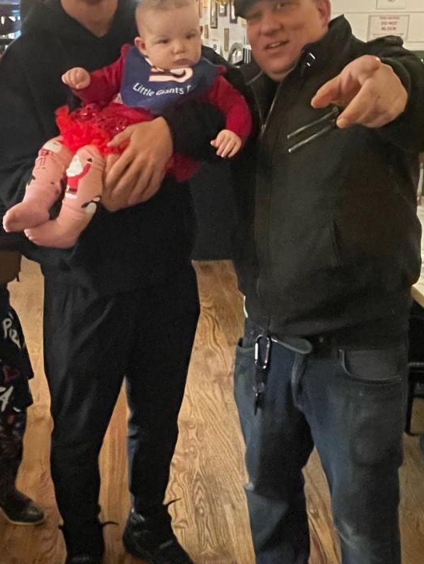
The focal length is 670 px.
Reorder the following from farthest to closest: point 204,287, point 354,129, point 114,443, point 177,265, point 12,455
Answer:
point 204,287 → point 114,443 → point 12,455 → point 177,265 → point 354,129

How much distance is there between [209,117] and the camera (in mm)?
1270

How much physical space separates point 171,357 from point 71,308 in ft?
1.00

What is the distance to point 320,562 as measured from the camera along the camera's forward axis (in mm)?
1994

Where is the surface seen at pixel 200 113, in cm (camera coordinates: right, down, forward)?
(-2, -32, 126)

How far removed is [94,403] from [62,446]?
147mm

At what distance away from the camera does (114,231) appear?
54.8 inches

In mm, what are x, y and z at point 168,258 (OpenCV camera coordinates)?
(-99, -54, 1498)

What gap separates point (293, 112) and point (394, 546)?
0.92 m

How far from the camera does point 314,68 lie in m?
1.25

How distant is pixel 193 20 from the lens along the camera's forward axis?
128 cm

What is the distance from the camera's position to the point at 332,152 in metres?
1.24

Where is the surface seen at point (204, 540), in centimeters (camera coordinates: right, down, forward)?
(-3, 76, 205)

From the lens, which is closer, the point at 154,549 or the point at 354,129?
the point at 354,129

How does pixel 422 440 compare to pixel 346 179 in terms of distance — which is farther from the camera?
pixel 422 440

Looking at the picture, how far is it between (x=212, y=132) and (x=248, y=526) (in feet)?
4.42

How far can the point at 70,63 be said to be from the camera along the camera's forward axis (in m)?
1.34

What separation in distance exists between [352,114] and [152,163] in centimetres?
36

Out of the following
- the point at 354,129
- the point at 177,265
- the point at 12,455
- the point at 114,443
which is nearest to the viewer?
the point at 354,129

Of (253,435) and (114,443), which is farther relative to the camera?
(114,443)

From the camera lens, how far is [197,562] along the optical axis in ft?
6.45

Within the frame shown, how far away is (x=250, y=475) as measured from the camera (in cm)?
166

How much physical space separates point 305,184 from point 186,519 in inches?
50.7
